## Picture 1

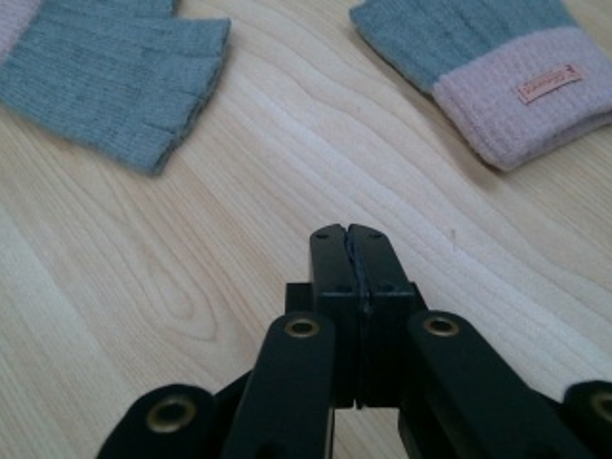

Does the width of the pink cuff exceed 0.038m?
Yep
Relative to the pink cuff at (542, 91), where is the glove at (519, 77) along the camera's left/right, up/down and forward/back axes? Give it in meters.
0.008m to the left, 0.007m up, 0.004m forward
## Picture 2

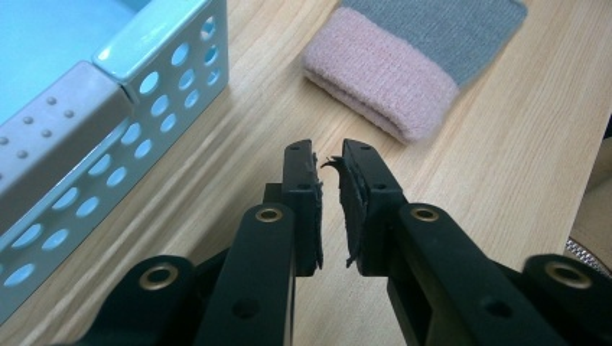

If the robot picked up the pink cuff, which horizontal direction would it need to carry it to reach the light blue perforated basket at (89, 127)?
Left
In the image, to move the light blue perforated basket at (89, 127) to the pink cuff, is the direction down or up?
Up
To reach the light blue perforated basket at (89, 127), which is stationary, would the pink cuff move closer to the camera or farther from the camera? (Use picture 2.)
Closer
